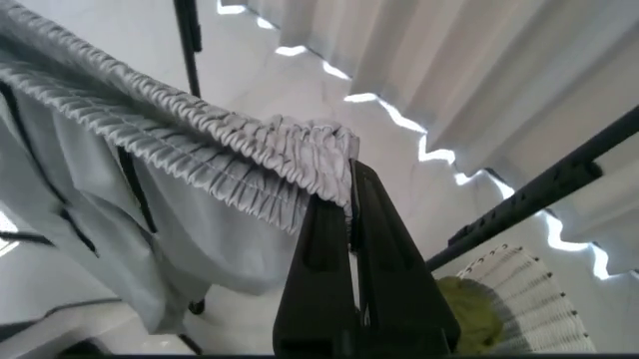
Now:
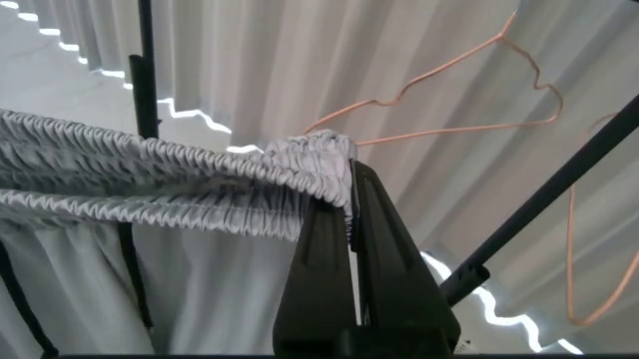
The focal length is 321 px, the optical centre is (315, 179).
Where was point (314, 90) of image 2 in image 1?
out of view
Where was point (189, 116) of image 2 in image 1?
[235, 12]
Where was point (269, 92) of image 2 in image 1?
out of view
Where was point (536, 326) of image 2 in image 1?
[606, 253]
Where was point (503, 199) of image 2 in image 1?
[603, 107]
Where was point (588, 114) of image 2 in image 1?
out of view
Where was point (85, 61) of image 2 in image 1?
out of view
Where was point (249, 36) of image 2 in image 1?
out of view
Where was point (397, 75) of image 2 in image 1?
out of view
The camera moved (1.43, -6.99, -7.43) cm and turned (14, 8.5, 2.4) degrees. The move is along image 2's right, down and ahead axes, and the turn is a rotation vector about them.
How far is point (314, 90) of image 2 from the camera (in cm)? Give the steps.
Match in image 1: out of view, so can't triangulate
Estimated depth ~ 126.9 cm
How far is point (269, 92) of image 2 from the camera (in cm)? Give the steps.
Match in image 1: out of view, so can't triangulate
Estimated depth ~ 140.2 cm
